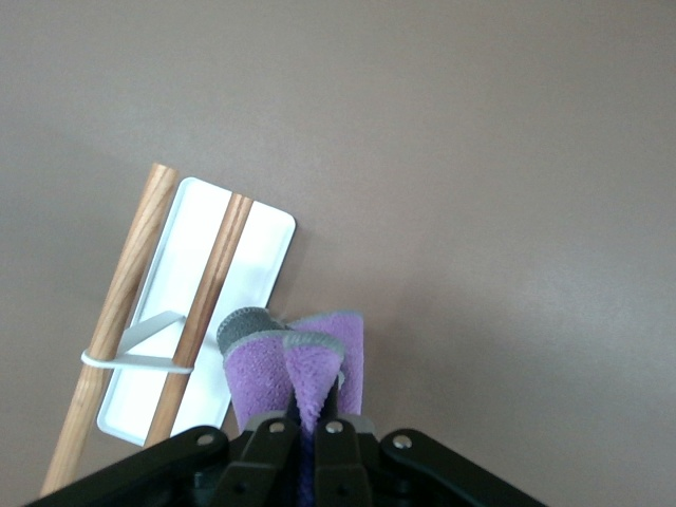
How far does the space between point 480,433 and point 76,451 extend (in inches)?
12.44

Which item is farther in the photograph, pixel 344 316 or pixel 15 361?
pixel 15 361

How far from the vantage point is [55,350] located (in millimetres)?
368

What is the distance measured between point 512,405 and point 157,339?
1.067 ft

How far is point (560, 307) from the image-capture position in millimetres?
367

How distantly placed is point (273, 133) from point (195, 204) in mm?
91

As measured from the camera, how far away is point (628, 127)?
1.181 ft

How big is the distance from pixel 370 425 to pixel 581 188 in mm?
330

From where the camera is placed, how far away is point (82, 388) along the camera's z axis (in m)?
0.233

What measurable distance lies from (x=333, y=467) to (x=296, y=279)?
276 millimetres

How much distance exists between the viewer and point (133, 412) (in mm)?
363

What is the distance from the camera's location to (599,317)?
36.8cm

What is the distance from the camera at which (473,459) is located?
0.373m

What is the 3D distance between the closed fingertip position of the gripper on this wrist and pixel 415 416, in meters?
0.236

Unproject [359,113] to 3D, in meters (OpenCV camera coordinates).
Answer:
(0.016, -0.127, 0.359)

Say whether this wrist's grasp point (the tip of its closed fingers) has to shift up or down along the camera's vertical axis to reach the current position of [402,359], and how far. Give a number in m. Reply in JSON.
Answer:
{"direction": "down", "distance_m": 0.029}

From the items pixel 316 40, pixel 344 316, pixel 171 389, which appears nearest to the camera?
pixel 344 316

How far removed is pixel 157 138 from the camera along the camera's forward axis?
0.360 m

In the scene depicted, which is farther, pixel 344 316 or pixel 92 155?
pixel 92 155

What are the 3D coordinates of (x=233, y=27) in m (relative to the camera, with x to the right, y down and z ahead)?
(-0.094, -0.201, 0.355)

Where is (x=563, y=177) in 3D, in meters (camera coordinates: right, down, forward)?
(0.198, -0.071, 0.362)

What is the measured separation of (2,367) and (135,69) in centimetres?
29.4

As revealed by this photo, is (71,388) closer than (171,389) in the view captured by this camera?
No

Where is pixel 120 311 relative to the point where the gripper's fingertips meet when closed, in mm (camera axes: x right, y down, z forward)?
(-117, -32, 70)

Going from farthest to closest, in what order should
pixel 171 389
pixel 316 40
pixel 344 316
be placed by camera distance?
1. pixel 316 40
2. pixel 171 389
3. pixel 344 316

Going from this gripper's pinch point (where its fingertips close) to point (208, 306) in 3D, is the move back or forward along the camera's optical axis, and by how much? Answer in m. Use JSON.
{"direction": "forward", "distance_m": 0.098}

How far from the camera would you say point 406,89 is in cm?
35.8
